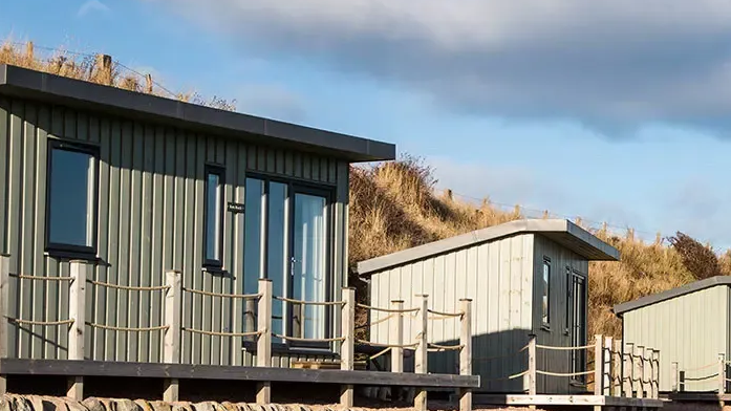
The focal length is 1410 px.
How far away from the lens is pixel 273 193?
62.9 ft

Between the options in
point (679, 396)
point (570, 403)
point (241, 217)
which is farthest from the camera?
point (679, 396)

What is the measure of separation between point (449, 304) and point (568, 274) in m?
2.86

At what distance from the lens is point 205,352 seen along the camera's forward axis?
17.9 meters

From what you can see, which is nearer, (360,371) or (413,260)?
(360,371)

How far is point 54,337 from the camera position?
640 inches

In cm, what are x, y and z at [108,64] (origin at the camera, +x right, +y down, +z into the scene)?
(-637, -351, 3541)

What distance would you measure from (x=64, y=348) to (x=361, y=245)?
2023 centimetres

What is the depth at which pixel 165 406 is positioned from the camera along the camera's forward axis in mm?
14899

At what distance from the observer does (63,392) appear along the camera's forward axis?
53.5 feet

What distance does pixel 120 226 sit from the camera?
56.0ft

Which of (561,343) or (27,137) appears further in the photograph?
(561,343)

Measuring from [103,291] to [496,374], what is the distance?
9.78 m

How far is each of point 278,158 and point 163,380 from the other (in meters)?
3.88

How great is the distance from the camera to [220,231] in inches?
722

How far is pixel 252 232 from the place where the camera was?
1881cm

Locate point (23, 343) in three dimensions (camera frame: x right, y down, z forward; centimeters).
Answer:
(-377, 152, 1593)

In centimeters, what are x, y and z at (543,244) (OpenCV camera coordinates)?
(319, 71, 2520)

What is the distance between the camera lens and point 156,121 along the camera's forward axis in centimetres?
1749

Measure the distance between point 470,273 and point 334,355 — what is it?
5.94 metres

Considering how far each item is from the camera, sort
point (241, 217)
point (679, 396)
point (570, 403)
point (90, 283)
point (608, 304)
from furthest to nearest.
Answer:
point (608, 304), point (679, 396), point (570, 403), point (241, 217), point (90, 283)

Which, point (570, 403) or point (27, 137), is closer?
point (27, 137)

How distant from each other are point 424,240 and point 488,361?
1580 cm
